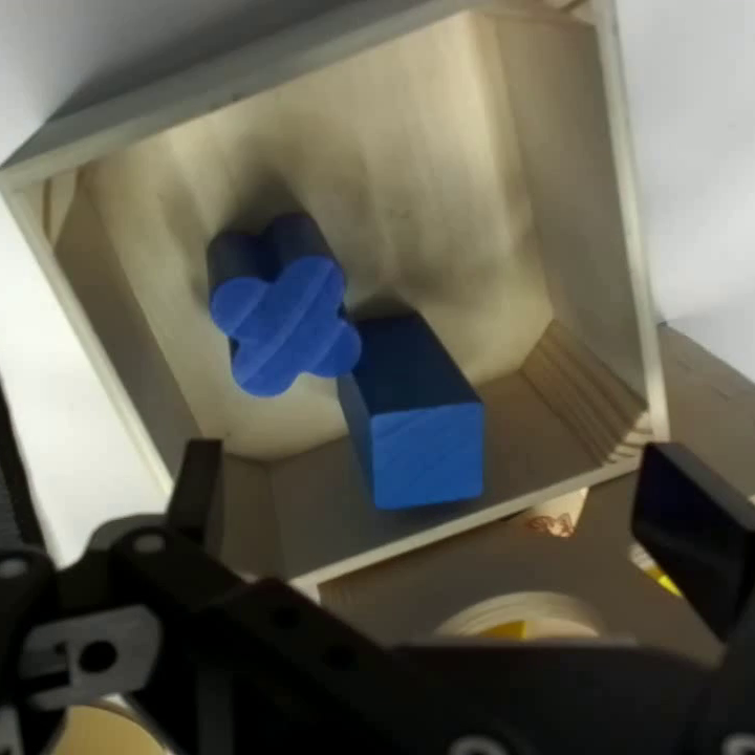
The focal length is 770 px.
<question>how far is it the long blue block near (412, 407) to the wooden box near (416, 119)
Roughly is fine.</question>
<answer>My estimate is 3 in.</answer>
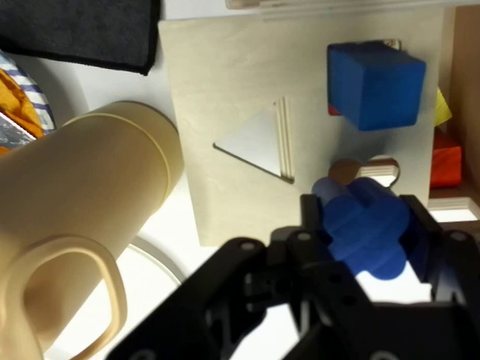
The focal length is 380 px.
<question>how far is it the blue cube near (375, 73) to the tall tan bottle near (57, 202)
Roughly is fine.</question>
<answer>My estimate is 6 in.</answer>
